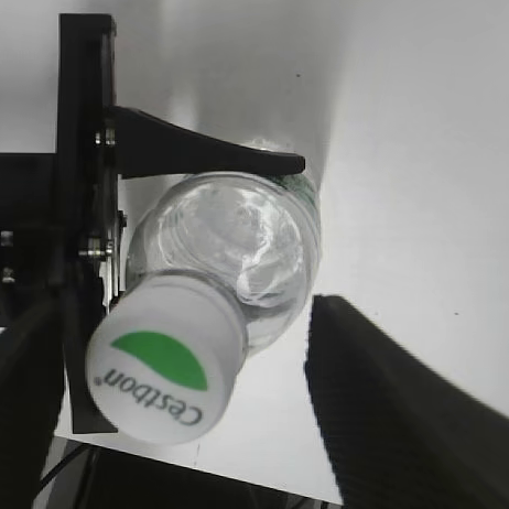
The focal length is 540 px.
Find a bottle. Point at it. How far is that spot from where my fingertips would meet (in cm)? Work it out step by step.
Where the fingertips would meet: at (186, 337), depth ≈ 12.1 cm
Bottle: at (223, 261), depth ≈ 17.3 cm
Forward = object depth − fingertip depth = 17.3 − 12.1 = 5.2 cm
Right of the fingertips ≈ 1.1 cm
Down from the fingertips ≈ -1.4 cm
Distance = √(forward² + right² + down²) = √(5.2² + 1.1² + (-1.4)²) = 5.5 cm
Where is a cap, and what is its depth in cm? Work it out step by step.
Location: (165, 355)
Edges: (135, 437), (194, 275)
Span in pixels = √((194 − 135)² + (437 − 275)²) = 172 px
True span ≈ 3.8 cm
Distance from the camera = focal length × true span / span in pixels = 540 × 3.8 / 172 = 11.9 cm
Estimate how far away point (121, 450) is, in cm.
34.4
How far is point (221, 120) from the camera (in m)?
0.270
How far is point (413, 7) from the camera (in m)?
0.237
